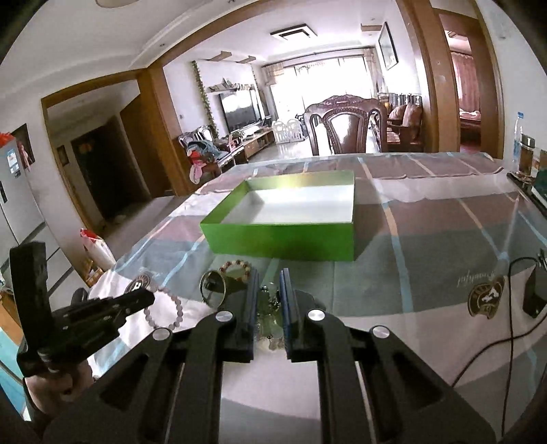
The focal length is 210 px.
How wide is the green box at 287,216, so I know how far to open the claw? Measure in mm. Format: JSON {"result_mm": 296}
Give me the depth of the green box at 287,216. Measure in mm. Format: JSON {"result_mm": 466}
